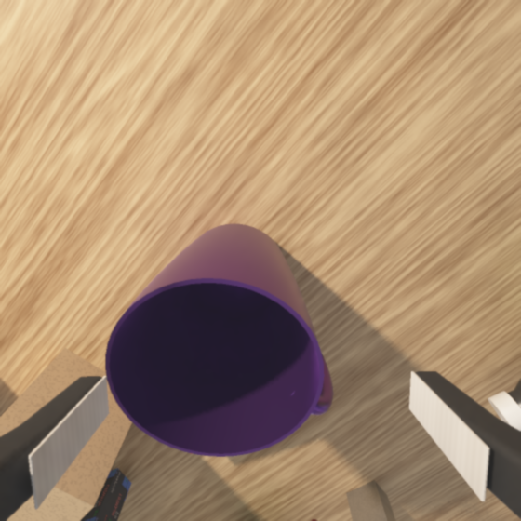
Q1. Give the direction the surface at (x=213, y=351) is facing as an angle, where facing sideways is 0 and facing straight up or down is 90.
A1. 5°

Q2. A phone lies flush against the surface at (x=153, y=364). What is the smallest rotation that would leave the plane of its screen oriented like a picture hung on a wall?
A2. 4°

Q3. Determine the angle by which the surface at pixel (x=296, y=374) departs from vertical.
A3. 3°

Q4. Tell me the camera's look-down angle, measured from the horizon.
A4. 69°

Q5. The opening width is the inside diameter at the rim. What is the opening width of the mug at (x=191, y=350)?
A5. 93 mm

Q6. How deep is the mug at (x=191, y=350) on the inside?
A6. 115 mm

